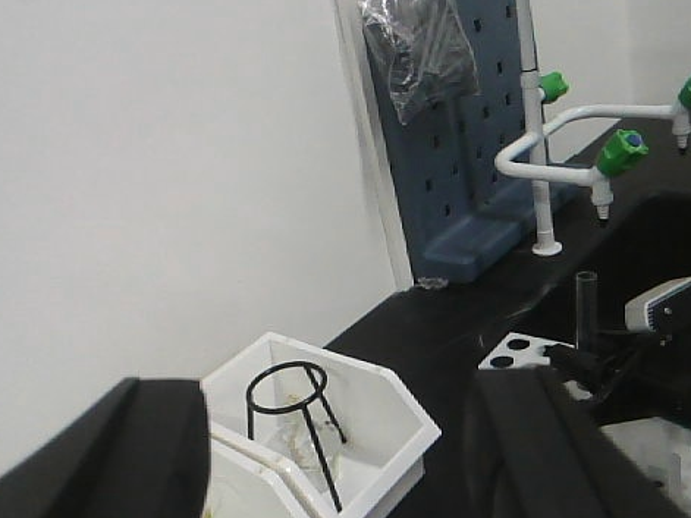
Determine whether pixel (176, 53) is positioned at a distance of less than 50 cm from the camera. no
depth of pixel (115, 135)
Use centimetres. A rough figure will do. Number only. 74
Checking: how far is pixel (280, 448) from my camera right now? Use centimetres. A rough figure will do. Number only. 72
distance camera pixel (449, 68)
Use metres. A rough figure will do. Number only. 0.97
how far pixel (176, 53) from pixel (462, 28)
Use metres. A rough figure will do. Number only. 0.41
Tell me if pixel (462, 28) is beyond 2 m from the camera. no
